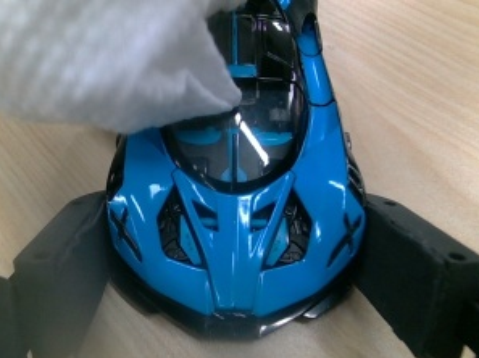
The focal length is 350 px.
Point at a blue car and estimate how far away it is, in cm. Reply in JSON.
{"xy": [234, 189], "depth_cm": 8.0}
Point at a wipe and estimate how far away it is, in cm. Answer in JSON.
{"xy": [112, 65], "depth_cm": 6.8}
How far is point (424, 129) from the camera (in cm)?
12.9
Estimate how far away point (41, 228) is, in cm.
11.1
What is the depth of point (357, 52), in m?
0.152
